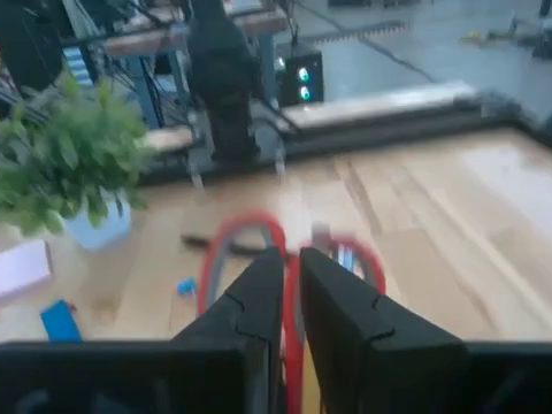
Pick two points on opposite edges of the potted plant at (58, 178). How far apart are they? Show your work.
Physical size ≈ 13.7 cm
Edge pixels: (47, 229), (79, 85)
Apparent size = √((79 − 47)² + (229 − 85)²) = 148 px
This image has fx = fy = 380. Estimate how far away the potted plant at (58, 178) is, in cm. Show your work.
Distance = focal length × physical size / apparent size = 380 × 13.7 / 148 = 35.2 cm
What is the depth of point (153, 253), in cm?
38.3
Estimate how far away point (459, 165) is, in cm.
43.2
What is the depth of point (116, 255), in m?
0.39
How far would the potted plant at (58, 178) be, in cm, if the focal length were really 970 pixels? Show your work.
Distance = focal length × physical size / apparent size = 970 × 13.7 / 148 = 89.8 cm
